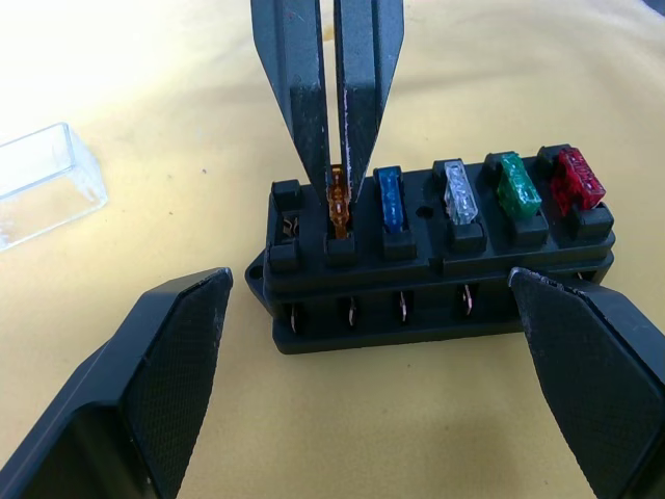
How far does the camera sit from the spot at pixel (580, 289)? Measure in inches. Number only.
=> 2.9
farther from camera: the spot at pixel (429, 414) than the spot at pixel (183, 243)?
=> no
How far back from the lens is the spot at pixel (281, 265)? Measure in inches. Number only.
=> 4.0
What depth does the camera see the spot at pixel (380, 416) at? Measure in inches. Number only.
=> 4.3
